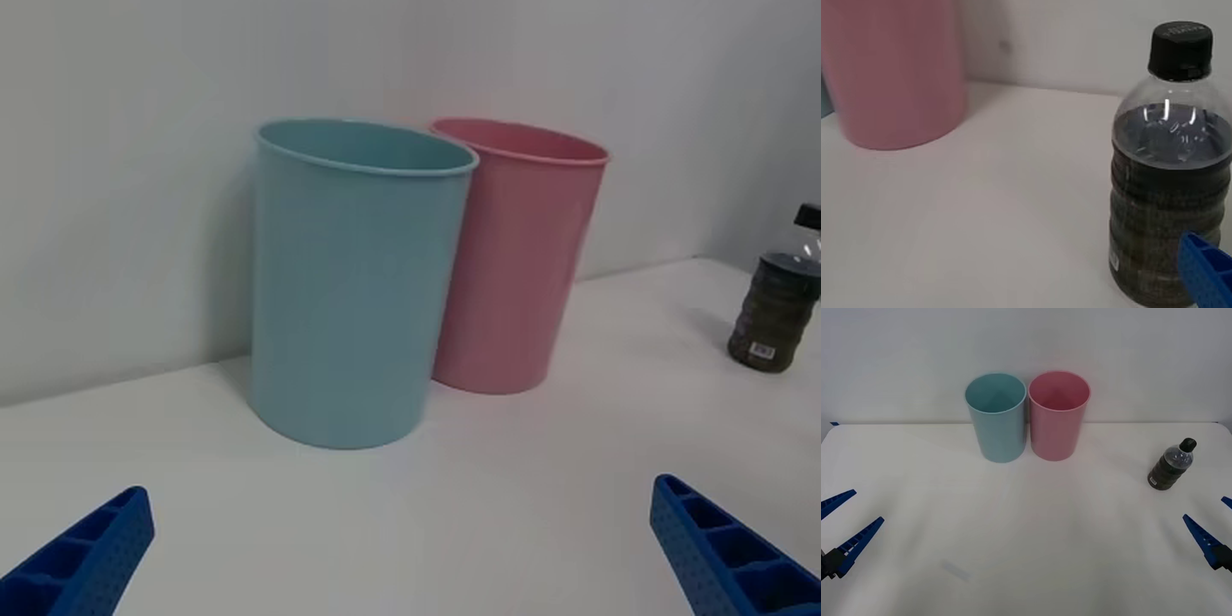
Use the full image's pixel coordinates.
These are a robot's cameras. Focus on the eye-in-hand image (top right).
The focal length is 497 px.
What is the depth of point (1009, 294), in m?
0.347
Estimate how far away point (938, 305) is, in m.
0.346
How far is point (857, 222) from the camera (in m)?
0.429
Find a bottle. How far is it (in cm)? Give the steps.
Pixel: (1171, 170)
Edges: (1112, 164), (1230, 167)
Size in pixels = sqrt((1230 - 1112)**2 + (167 - 164)**2) = 118 px
Real size ~ 6.4 cm
Distance = focal length * real size / size in pixels = 497 * 6.4 / 118 = 27.0 cm
